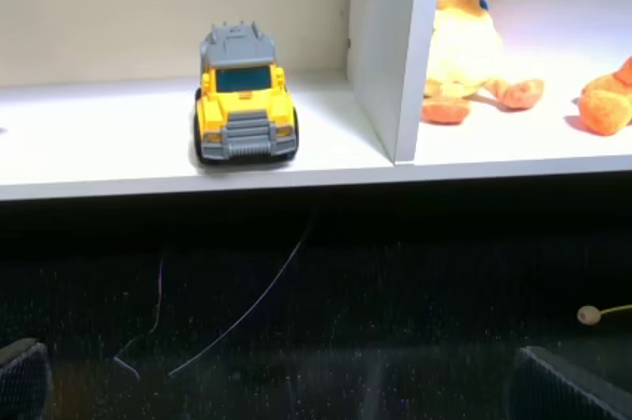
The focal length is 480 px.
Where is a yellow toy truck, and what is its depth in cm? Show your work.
Location: (247, 117)
Endpoints: (239, 24), (247, 157)
Apparent size = sqrt((247 - 239)^2 + (157 - 24)^2) = 133 px
Real size ≈ 8.2 cm
Distance from the camera = focal length * real size / apparent size = 480 * 8.2 / 133 = 29.6 cm
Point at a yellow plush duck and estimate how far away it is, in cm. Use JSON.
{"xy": [464, 67], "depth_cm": 34.4}
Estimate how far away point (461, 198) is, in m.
0.433
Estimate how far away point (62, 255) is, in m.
0.394
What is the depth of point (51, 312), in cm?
33.8
